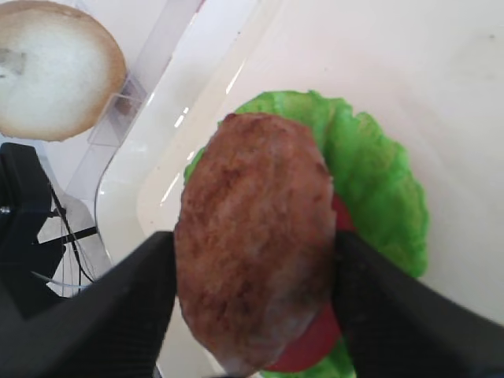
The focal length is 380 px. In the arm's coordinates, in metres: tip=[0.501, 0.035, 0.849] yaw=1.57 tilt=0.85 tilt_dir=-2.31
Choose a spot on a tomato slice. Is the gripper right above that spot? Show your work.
Tomato slice: at (305, 352)
Where the gripper would land: (252, 255)
Gap right in the image ≈ 0.006 m
Gap up in the image ≈ -0.032 m
Image right, in the arm's axes = (cos(yaw), sin(yaw)) = (cos(1.57), sin(1.57)) = (0.001, 1.000)
Image up, in the arm's axes = (-sin(yaw), cos(yaw)) = (-1.000, 0.001)
Move = gap right · image right + gap up · image up = 0.006 · (0.001, 1.000) + (-0.032) · (-1.000, 0.001) = (0.032, 0.006) m
Target = tip + move = (0.501, 0.035) + (0.032, 0.006) = (0.533, 0.041) m
Distance to move = √(0.032² + 0.006²) = 0.033 m
Lined up (within 0.02 m)? 0.033 ≥ 0.02, so no
